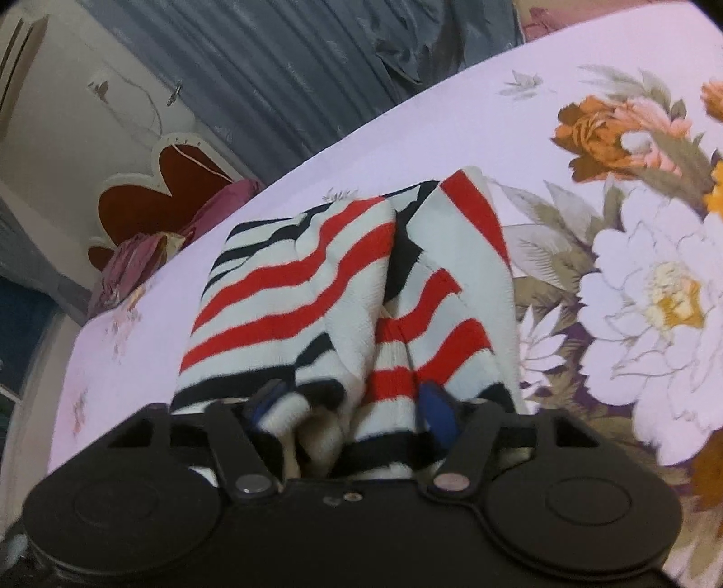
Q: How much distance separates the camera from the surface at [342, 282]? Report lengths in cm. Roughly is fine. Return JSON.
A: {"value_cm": 18}
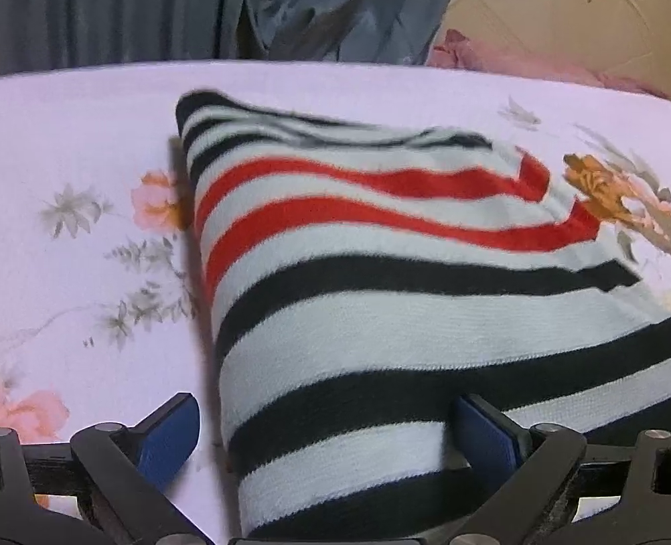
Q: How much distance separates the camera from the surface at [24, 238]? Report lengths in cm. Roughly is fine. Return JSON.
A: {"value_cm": 23}
